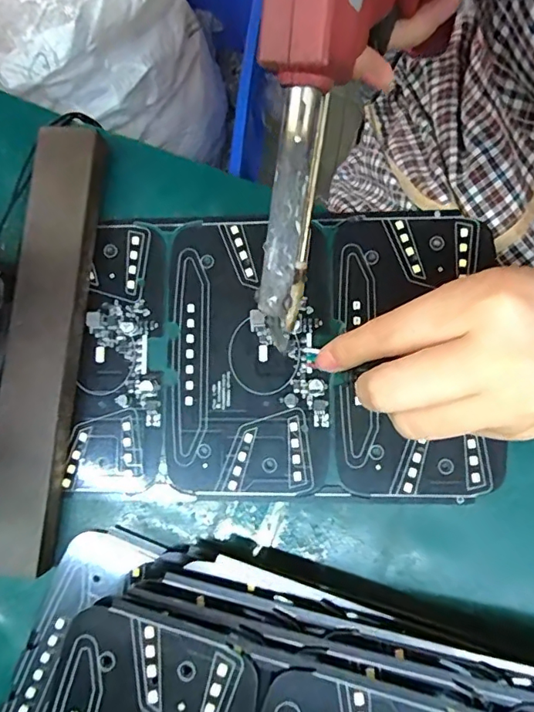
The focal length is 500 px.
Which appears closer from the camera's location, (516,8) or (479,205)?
(516,8)

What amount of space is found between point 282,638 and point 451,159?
29.9 cm

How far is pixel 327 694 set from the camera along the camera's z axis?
0.180 metres

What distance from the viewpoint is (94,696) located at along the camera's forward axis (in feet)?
0.621

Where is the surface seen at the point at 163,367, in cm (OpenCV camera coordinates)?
(-5.0, 0.5, 24.1)

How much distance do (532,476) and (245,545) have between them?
0.441 feet

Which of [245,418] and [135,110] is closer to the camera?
[245,418]

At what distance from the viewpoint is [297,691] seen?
181 millimetres

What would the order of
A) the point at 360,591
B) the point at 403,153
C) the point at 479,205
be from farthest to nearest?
the point at 403,153, the point at 479,205, the point at 360,591

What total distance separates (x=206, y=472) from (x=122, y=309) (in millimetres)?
89

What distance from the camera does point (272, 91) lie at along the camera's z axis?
991 mm

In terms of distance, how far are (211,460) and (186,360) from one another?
0.049m

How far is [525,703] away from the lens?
180 millimetres

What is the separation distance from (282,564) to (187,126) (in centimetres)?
69.8

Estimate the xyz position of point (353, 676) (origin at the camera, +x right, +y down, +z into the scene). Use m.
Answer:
(0.032, 0.117, 0.181)

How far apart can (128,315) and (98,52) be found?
46.5 cm

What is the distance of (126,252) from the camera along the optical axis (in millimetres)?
248

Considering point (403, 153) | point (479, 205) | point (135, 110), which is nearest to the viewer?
point (479, 205)

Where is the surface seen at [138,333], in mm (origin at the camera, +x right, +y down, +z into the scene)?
(-63, -11, 244)

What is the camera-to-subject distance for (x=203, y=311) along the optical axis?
0.242m

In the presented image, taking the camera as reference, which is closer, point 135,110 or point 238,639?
point 238,639

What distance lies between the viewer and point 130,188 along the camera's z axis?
255mm

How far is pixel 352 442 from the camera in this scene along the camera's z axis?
230 mm
